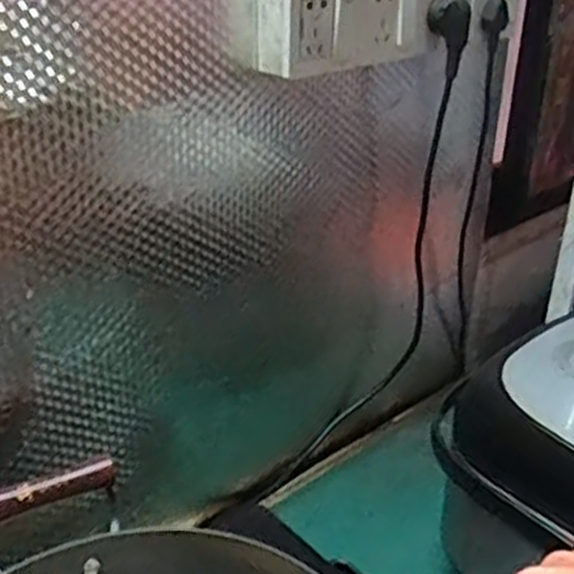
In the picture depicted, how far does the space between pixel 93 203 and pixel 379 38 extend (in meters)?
0.324

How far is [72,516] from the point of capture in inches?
31.19

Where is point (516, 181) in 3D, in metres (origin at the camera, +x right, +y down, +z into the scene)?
(0.362, -0.166, 1.256)

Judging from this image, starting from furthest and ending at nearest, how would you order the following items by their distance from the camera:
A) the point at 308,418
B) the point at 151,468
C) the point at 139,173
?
the point at 308,418 → the point at 151,468 → the point at 139,173

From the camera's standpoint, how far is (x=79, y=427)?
763 millimetres

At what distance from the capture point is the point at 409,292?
1.027m

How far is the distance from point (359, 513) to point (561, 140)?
65.8cm

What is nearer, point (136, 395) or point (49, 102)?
point (49, 102)

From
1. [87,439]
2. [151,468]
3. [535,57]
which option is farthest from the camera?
[535,57]

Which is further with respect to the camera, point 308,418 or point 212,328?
point 308,418

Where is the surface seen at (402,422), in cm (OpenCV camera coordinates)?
(16.2, 18.9, 114.1)

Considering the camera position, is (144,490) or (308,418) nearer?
(144,490)

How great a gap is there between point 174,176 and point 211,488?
390 mm

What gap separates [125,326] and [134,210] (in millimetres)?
114

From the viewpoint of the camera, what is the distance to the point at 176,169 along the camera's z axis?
72.8cm

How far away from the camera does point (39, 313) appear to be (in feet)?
2.258

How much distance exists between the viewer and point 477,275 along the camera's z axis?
3.944 feet

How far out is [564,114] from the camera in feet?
3.981

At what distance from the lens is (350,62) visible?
0.766 m

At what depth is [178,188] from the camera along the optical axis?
2.424 feet

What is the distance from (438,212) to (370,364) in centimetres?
22.2

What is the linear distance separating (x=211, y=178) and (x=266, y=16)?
6.18 inches

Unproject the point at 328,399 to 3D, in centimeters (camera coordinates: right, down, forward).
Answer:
(5.2, 14.1, 103.4)
